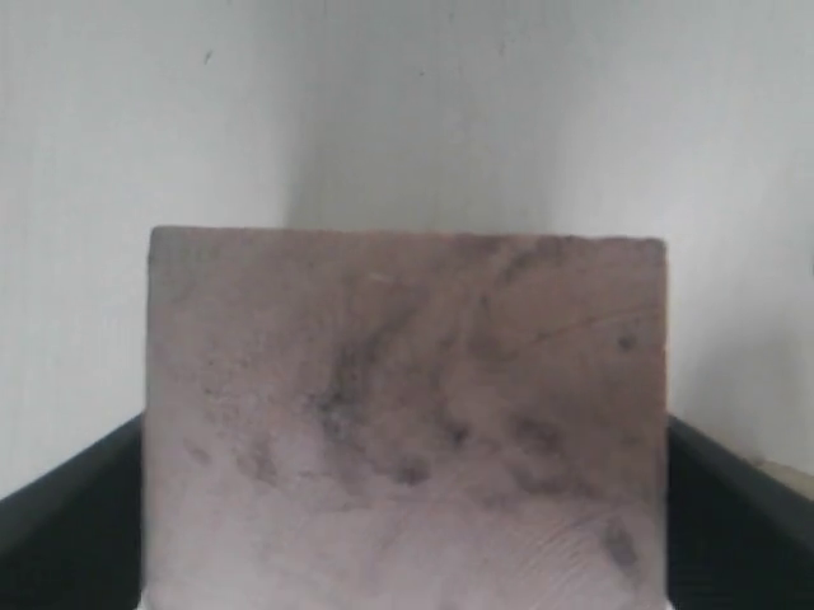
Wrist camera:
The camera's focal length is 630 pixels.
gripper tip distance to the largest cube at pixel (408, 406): 3.3 cm
